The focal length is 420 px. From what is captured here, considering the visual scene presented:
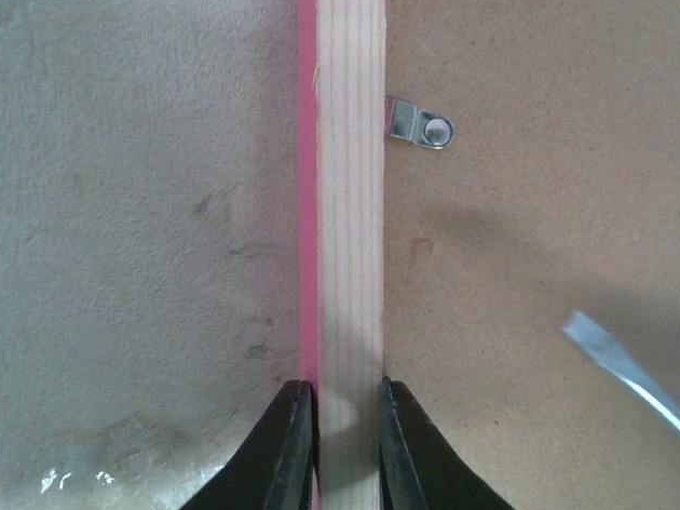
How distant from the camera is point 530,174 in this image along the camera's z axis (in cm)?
10.7

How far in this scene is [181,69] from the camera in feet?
0.296

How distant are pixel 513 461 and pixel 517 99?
9.5 cm

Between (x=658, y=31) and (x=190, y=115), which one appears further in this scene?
(x=658, y=31)

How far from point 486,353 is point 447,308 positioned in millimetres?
17

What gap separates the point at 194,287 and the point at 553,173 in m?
0.093

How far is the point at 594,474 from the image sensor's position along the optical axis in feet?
0.399

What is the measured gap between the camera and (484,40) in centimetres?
9.9

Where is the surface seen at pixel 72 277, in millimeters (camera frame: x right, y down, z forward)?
(-56, 5, 88)

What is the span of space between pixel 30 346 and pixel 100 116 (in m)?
0.050

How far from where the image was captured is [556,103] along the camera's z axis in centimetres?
10.7

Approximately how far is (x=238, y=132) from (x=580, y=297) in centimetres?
9.8

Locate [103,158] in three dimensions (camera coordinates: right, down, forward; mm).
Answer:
(-50, -20, 88)

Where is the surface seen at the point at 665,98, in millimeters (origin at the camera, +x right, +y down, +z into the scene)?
(91, -44, 117)

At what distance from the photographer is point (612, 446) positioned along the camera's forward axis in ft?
0.402

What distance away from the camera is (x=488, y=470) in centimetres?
11.2

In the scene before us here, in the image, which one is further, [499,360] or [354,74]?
[499,360]

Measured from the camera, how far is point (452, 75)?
9.7 centimetres

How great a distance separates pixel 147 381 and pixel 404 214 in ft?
0.228

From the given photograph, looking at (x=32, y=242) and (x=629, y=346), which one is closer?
(x=32, y=242)

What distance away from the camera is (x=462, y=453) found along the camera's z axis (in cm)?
10.9
